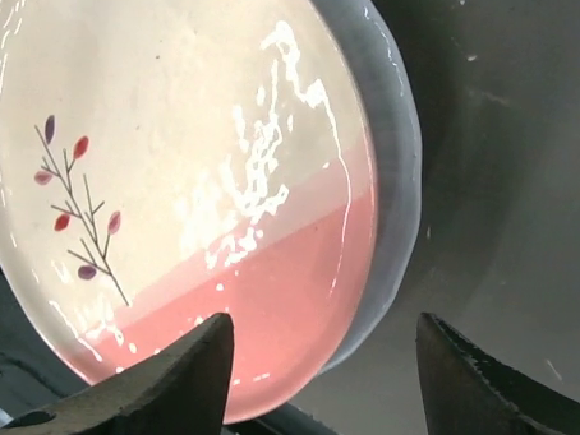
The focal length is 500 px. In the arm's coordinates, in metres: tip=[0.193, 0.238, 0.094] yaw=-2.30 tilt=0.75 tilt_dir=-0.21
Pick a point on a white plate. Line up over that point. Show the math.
White plate: pixel (171, 148)
Spot straight below the gripper: (359, 295)
Offset right in the picture ~ -0.084 m
Offset up in the picture ~ 0.049 m
Picture right, in the arm's axes = (cos(yaw), sin(yaw)) = (cos(-2.30), sin(-2.30)) = (-0.666, -0.746)
Picture up, in the arm's axes = (-sin(yaw), cos(yaw)) = (0.746, -0.666)
Move = offset right * picture right + offset up * picture up = -0.084 * (-0.666, -0.746) + 0.049 * (0.746, -0.666) = (0.092, 0.030) m
Goal = tip + move = (0.193, 0.238) + (0.092, 0.030) = (0.285, 0.268) m
Length of the move = sqrt(0.092**2 + 0.030**2) = 0.097 m
Lined up already (within 0.02 m)? 0.097 >= 0.02, so no
